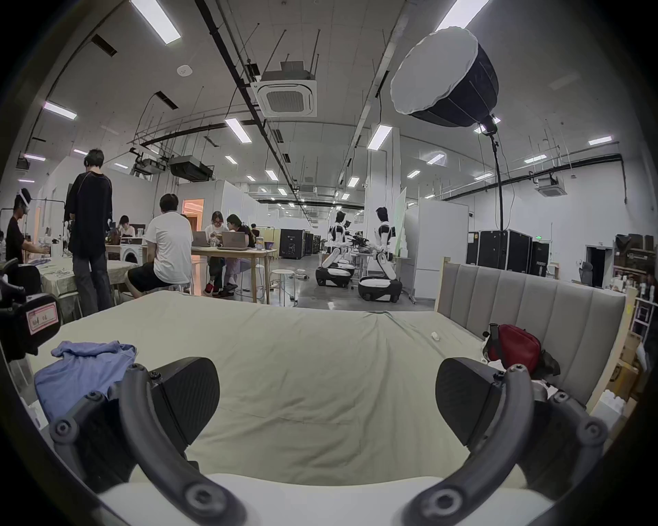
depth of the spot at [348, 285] 4.02 m.
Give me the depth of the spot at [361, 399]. 0.44 m.
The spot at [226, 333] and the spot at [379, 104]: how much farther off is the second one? 3.38 m.
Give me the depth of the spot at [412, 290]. 3.12 m.
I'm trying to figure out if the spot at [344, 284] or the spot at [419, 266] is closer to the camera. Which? The spot at [419, 266].
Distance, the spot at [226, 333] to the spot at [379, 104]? 6.04 m.
